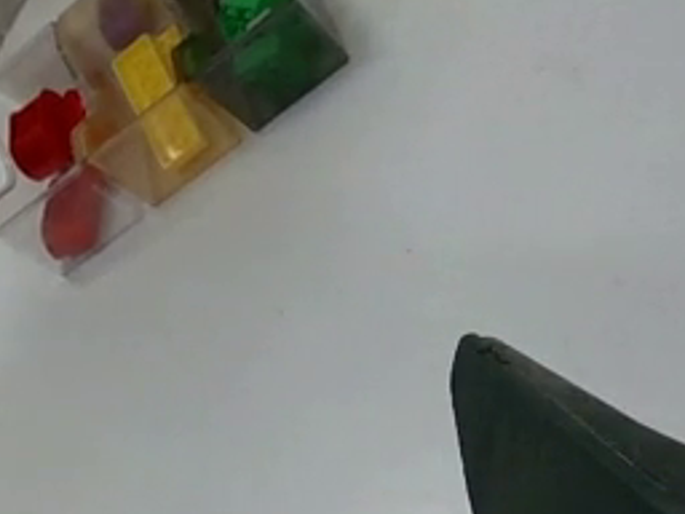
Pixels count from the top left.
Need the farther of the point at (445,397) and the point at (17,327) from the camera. the point at (17,327)
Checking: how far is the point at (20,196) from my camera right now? about 68.3 cm
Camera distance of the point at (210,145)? about 62.6 cm
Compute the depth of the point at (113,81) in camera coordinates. about 71.4 cm
